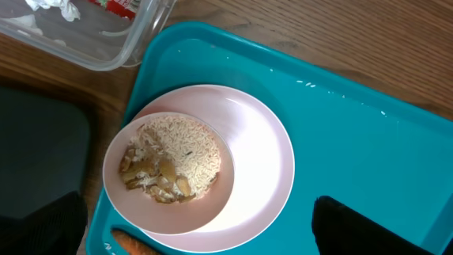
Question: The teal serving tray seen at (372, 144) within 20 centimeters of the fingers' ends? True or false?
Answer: False.

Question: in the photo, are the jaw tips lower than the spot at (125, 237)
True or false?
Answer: False.

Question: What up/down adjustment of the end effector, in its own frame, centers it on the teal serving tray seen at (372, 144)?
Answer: Down: 8.7 centimeters.

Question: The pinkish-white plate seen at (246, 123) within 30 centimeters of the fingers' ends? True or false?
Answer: True.

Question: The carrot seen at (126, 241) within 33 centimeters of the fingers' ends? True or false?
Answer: True.

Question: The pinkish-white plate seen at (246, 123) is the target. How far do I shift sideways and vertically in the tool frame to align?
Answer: Right: 4.8 centimeters and down: 5.5 centimeters.

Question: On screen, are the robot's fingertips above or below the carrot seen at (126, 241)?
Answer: Above.

